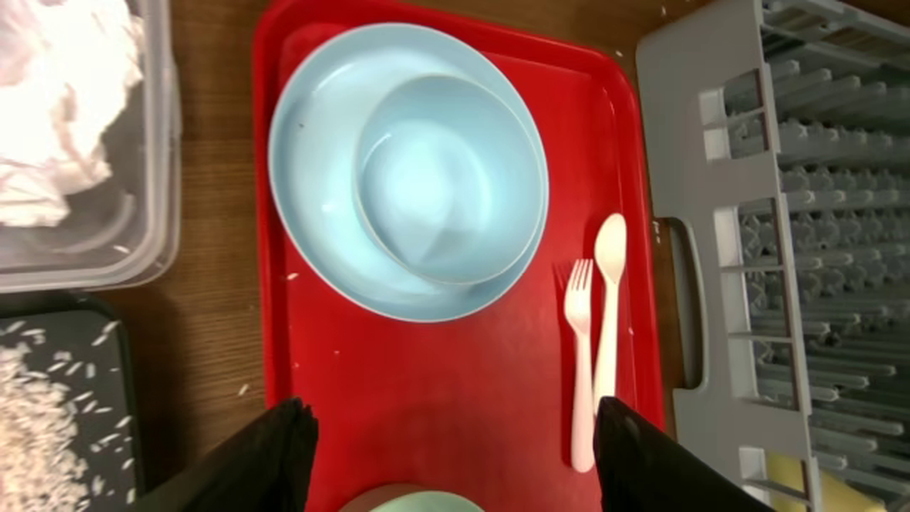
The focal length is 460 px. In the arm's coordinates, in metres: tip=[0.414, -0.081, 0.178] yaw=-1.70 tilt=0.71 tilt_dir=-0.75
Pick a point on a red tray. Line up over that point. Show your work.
Red tray: at (441, 397)
Where the gripper would land: (306, 347)
Error right in the picture: about 0.086 m
Error up in the picture: about -0.034 m
Picture right, in the arm's axes = (cos(yaw), sin(yaw)) = (cos(-1.70), sin(-1.70)) = (-0.129, -0.992)
Picture up, in the arm's axes = (-sin(yaw), cos(yaw)) = (0.992, -0.129)
Move = error right * picture right + error up * picture up = 0.086 * (-0.129, -0.992) + (-0.034) * (0.992, -0.129) = (-0.045, -0.081) m
New position = tip + move = (0.414, -0.081) + (-0.045, -0.081) = (0.369, -0.162) m
Distance to move = sqrt((-0.045)^2 + (-0.081)^2) = 0.093 m
Lined up before the move (within 0.02 m)? 0.093 >= 0.02, so no
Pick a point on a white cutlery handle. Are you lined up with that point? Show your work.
White cutlery handle: at (583, 413)
Where the gripper would land: (306, 347)
Error right in the picture: about 0.200 m
Error up in the picture: about -0.054 m
Picture right, in the arm's axes = (cos(yaw), sin(yaw)) = (cos(-1.70), sin(-1.70)) = (-0.129, -0.992)
Picture up, in the arm's axes = (-sin(yaw), cos(yaw)) = (0.992, -0.129)
Move = error right * picture right + error up * picture up = 0.200 * (-0.129, -0.992) + (-0.054) * (0.992, -0.129) = (-0.079, -0.191) m
New position = tip + move = (0.414, -0.081) + (-0.079, -0.191) = (0.335, -0.272) m
Distance to move = sqrt((-0.079)^2 + (-0.191)^2) = 0.207 m
Lined up (within 0.02 m)? 0.207 >= 0.02, so no
